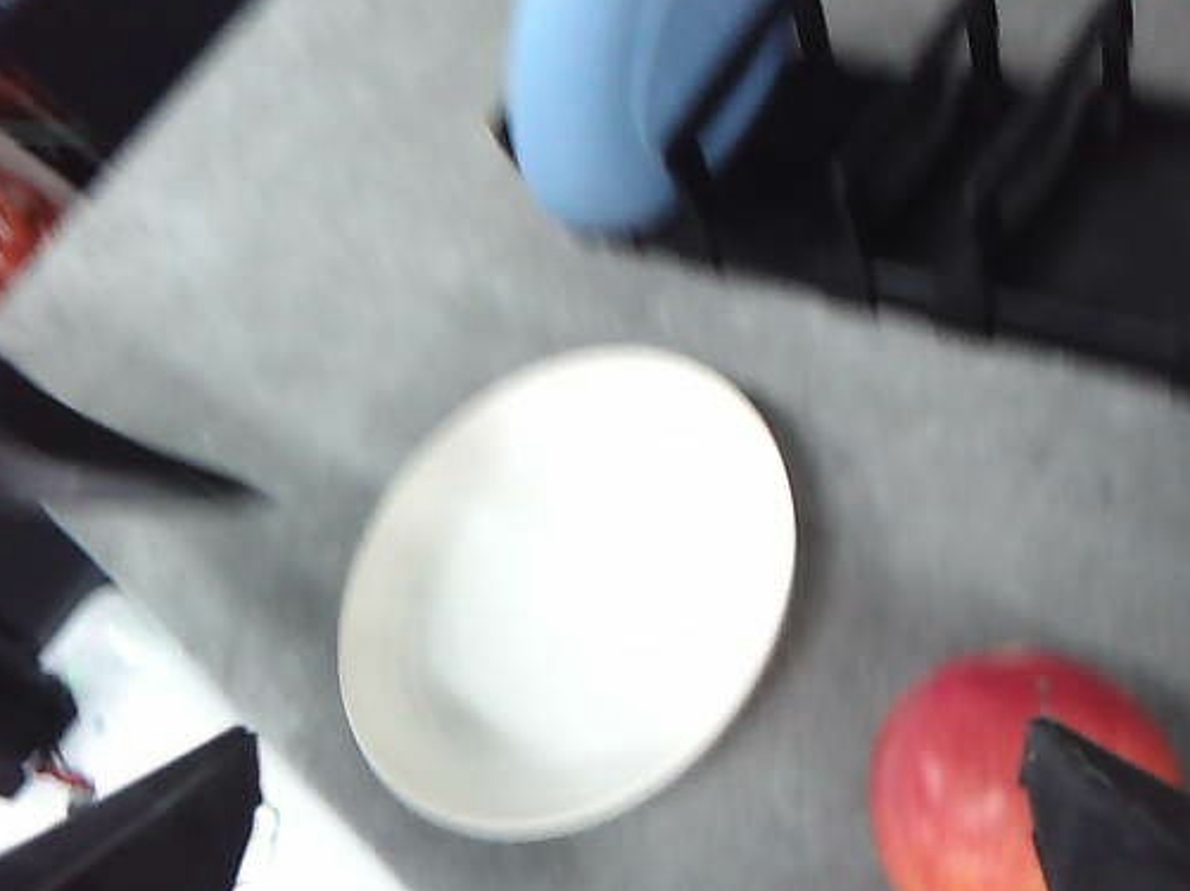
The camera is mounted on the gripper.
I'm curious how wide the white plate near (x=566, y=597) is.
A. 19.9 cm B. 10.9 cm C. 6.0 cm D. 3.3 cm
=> A.
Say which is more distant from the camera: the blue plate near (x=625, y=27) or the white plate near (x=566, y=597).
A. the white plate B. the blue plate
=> A.
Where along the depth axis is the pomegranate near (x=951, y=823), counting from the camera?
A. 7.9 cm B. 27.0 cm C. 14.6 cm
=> B.
